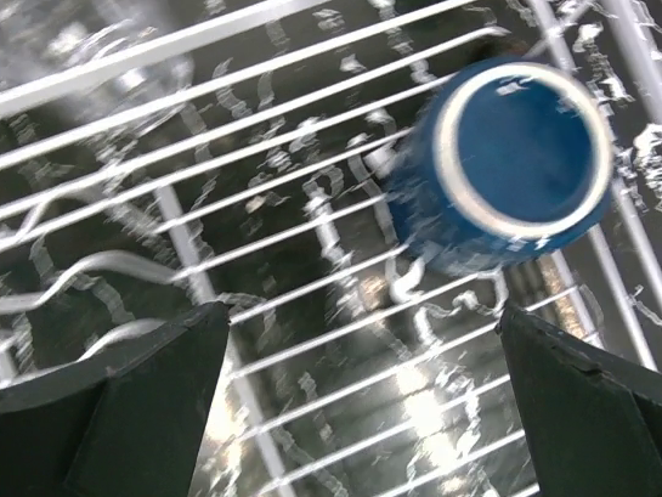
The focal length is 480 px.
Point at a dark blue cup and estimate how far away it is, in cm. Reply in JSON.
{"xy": [498, 179], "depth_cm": 18.3}
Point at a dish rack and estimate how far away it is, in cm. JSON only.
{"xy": [101, 191], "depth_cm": 27.1}
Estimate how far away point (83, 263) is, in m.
0.27
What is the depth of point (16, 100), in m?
0.16
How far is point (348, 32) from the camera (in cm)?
28.8
